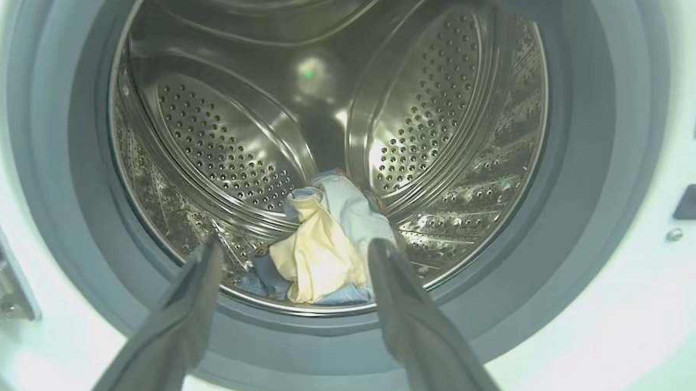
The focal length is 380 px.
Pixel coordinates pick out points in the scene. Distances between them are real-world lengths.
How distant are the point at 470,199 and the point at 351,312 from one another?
0.895ft

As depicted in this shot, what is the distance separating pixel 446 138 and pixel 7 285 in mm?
515

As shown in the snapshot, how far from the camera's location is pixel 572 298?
26.0 cm

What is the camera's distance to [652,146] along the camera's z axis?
8.08 inches

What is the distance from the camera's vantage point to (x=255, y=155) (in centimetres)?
53.4

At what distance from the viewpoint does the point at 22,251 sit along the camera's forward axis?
0.627 feet

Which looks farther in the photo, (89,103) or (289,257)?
(289,257)

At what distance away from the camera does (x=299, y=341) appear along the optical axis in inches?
11.66

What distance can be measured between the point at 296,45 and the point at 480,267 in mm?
316

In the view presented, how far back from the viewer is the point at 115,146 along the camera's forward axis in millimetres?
243

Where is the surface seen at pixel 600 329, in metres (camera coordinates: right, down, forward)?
(0.169, 0.090, 0.275)

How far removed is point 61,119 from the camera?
0.518ft

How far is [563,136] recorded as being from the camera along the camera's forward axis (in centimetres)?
23.8

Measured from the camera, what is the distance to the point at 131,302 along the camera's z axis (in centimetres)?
22.0

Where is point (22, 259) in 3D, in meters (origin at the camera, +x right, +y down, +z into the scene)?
(-0.184, 0.037, 0.194)

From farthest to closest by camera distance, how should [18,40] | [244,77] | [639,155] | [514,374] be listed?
[244,77]
[514,374]
[639,155]
[18,40]

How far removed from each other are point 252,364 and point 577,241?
0.720ft

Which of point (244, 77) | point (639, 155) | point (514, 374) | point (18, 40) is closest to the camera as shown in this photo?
point (18, 40)

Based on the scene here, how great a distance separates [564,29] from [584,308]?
178 mm

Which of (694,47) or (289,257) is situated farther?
(289,257)

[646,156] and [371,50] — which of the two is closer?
[646,156]

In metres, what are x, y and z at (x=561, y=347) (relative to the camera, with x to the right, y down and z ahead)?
(0.146, 0.105, 0.281)

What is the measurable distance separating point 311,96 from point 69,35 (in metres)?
0.361
